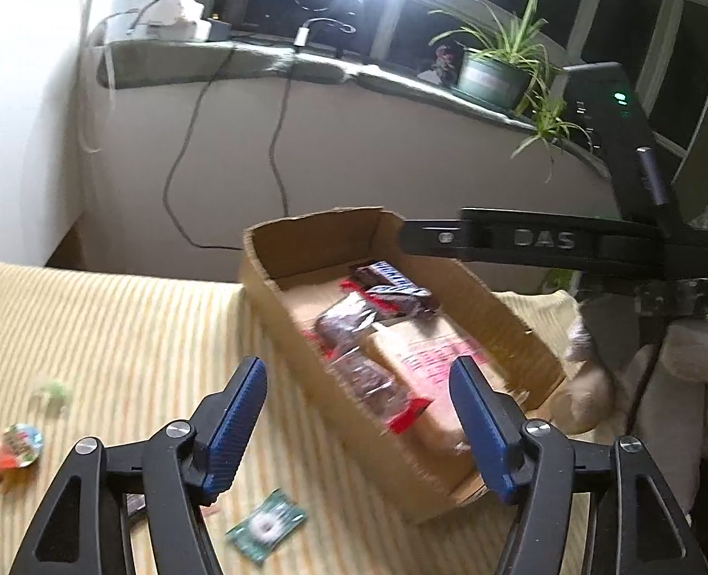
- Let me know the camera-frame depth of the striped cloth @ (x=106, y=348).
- 20.8 cm
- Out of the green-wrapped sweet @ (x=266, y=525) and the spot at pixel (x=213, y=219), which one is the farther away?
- The spot at pixel (x=213, y=219)
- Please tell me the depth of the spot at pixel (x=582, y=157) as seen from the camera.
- 63.8 cm
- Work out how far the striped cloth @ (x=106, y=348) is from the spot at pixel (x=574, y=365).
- 47.7 cm
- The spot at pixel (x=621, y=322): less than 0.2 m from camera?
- Yes
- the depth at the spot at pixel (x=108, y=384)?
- 18.9 cm
